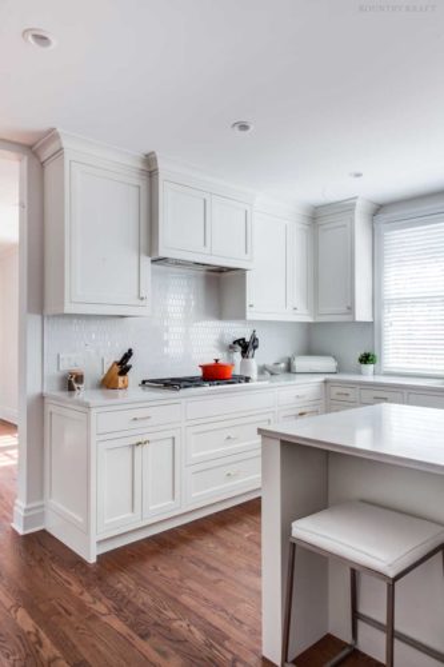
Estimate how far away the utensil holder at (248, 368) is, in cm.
387.9
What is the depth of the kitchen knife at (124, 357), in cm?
323.6
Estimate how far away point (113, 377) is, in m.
3.183
